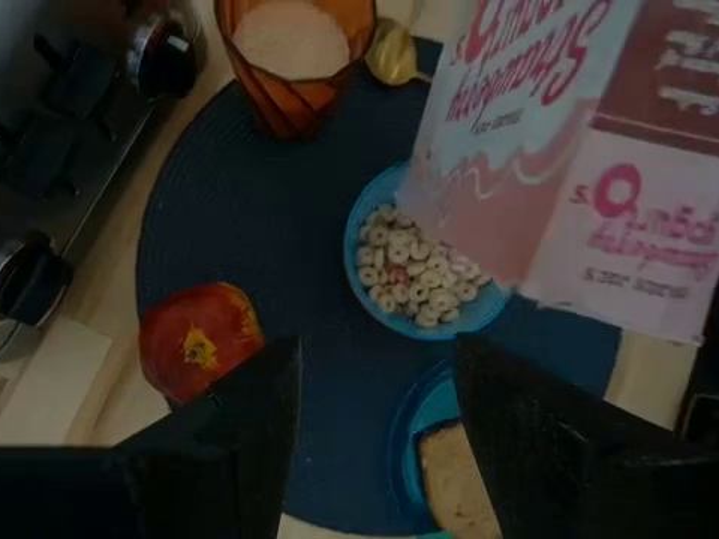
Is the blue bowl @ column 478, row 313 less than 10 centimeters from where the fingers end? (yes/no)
No

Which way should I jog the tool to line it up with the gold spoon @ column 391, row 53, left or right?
Right

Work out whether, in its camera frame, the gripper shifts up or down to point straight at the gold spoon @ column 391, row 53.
Up

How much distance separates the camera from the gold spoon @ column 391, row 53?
Around 37.9 centimeters

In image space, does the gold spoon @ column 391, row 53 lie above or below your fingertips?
Above

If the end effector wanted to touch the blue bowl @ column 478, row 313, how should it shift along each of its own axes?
Right 8.0 centimeters, down 7.8 centimeters, forward 19.6 centimeters

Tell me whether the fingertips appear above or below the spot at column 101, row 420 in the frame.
Above

